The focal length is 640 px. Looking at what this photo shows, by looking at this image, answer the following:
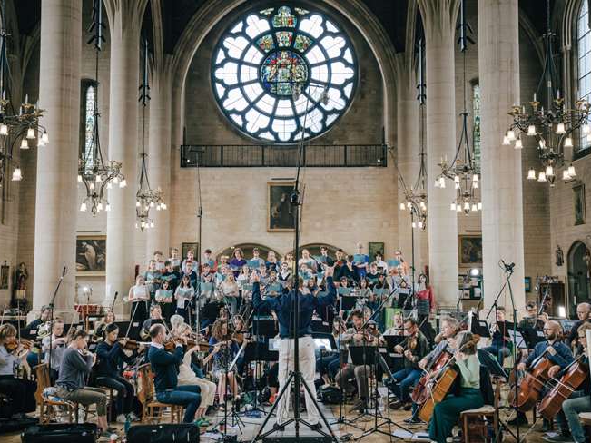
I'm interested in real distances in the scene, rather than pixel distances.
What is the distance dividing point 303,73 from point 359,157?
4.22 m

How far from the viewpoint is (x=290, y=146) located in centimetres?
2516

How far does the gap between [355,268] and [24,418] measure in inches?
296

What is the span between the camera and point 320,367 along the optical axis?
10319 mm

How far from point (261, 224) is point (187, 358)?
51.0 ft

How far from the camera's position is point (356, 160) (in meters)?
25.2

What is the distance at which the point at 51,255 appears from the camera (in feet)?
38.9

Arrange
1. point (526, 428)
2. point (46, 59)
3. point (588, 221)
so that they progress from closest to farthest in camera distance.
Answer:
point (526, 428) < point (46, 59) < point (588, 221)

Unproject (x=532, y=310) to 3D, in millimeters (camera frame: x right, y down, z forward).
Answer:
(4494, 1696, 12172)

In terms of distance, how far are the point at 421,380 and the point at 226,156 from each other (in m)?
18.8

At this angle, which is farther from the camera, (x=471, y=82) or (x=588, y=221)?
(x=471, y=82)

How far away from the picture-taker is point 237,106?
25.8 metres

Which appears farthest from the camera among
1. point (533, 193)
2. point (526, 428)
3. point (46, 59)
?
point (533, 193)

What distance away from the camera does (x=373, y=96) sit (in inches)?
1004

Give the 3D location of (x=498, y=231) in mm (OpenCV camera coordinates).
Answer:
(3968, 186, 12516)

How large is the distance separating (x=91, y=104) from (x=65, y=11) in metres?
12.3

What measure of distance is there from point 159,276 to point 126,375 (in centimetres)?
522

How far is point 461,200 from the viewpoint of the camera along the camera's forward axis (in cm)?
1940

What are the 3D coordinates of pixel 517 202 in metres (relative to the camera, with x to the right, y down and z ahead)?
(4.35, -0.37, 12.59)

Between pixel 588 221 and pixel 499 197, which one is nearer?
pixel 499 197

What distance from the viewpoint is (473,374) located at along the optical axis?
22.2 ft

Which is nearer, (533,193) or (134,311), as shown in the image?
(134,311)

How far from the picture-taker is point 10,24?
868 inches
